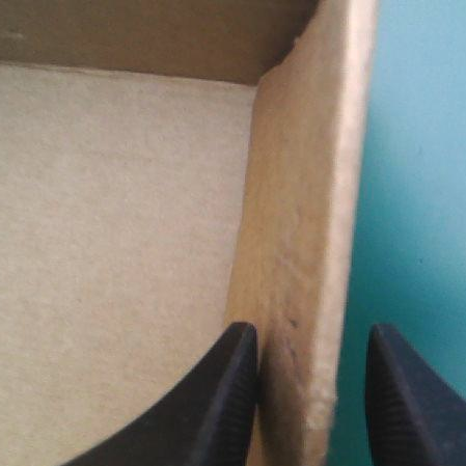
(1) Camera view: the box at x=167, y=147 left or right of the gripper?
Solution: left
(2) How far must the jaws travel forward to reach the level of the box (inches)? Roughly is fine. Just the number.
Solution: 3
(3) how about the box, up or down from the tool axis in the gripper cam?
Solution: up
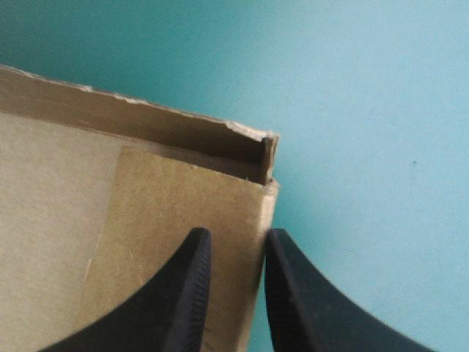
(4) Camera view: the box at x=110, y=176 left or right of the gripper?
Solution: left
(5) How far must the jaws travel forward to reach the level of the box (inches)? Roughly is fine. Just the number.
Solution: 4
